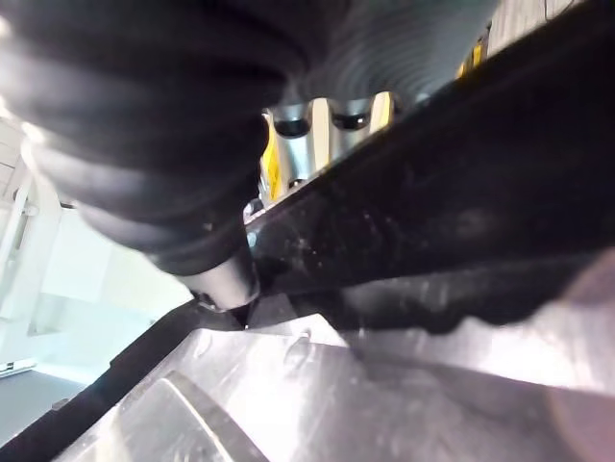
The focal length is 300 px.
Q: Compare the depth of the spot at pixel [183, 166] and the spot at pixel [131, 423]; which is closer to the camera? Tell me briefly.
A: The spot at pixel [183, 166], it seems.
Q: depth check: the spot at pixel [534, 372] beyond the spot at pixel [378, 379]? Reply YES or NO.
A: NO
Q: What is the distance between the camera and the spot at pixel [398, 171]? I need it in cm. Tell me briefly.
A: 8.3 cm from the camera.
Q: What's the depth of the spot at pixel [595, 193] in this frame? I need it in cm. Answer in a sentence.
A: I'd estimate 6.7 cm.
